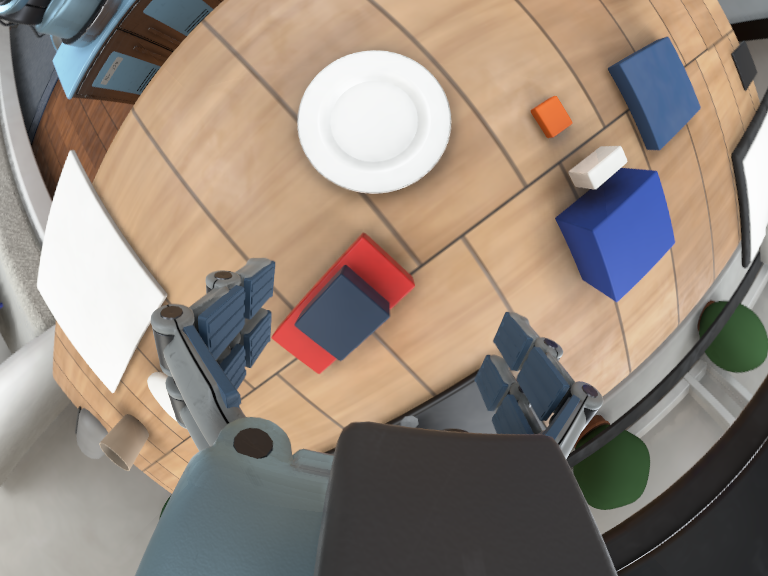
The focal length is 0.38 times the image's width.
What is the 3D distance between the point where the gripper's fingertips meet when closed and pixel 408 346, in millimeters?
142

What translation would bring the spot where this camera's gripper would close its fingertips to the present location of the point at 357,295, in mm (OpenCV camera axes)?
(-20, -15, 62)

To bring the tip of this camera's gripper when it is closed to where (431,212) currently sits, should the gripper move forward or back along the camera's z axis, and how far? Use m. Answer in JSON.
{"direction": "forward", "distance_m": 0.086}

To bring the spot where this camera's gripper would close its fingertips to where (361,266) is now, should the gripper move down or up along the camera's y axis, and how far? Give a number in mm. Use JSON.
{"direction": "up", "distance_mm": 38}

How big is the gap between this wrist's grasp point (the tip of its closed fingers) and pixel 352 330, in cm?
7.8

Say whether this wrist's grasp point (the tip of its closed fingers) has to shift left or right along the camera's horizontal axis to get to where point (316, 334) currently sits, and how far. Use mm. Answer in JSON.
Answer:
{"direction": "left", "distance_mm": 54}

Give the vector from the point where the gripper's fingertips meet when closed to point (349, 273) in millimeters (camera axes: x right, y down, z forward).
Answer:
(-27, -32, 69)

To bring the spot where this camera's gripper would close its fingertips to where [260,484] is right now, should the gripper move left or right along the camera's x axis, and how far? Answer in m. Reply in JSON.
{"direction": "left", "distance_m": 0.021}

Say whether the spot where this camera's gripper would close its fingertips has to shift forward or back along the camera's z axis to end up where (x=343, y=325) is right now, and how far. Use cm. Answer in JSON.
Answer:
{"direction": "forward", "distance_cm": 7.1}

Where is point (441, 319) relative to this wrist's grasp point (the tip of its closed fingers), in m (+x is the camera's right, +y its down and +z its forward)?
(0.054, 0.009, 0.123)

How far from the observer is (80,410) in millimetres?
371

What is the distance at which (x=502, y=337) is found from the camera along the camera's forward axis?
14.2 cm

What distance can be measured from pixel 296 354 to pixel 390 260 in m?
0.126

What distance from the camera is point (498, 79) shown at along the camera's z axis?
189mm

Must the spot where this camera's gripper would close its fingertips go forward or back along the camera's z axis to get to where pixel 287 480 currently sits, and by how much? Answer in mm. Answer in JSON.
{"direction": "back", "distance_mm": 109}

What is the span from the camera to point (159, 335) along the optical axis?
67 mm

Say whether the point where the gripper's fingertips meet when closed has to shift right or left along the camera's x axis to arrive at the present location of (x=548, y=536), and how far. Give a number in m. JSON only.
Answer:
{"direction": "right", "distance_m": 0.016}

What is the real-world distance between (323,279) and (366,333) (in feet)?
0.186

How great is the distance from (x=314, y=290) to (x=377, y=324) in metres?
0.062

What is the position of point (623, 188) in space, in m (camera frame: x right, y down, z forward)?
(0.207, -0.086, 0.180)
